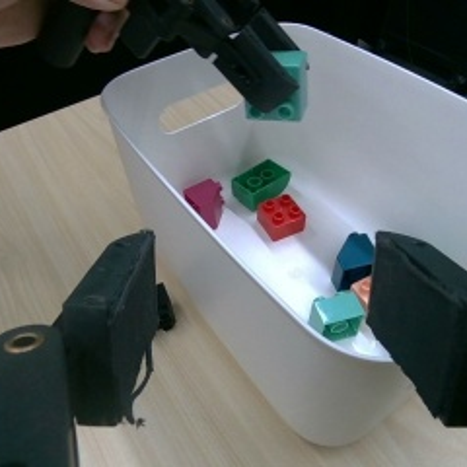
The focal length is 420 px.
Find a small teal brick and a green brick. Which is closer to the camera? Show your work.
Small teal brick: pixel (337, 314), depth ~ 28.8 cm
Green brick: pixel (259, 183), depth ~ 39.1 cm
Depths: 28.8 < 39.1
Answer: small teal brick
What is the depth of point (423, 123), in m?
0.28
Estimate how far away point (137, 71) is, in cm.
29.6
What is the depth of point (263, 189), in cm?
38.3
